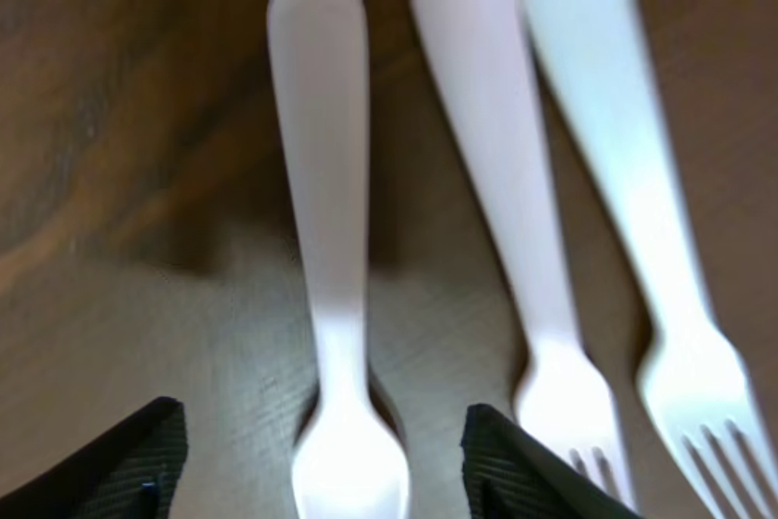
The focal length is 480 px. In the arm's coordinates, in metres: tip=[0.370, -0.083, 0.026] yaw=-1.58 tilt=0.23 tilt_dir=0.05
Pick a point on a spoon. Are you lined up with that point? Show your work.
Spoon: at (349, 462)
Going straight down, the gripper lands at: (323, 365)
Error right in the image: about 0.008 m
Error up in the image: about -0.030 m
Image right, in the arm's axes = (cos(yaw), sin(yaw)) = (cos(-1.58), sin(-1.58)) = (-0.009, -1.000)
Image up, in the arm's axes = (-sin(yaw), cos(yaw)) = (1.000, -0.009)
Move = error right * image right + error up * image up = 0.008 * (-0.009, -1.000) + (-0.030) * (1.000, -0.009) = (-0.030, -0.008) m
Goal = tip + move = (0.370, -0.083) + (-0.030, -0.008) = (0.340, -0.091) m
Distance to move = sqrt((-0.030)^2 + (-0.008)^2) = 0.031 m
Lined up (within 0.02 m)? 0.031 >= 0.02, so no
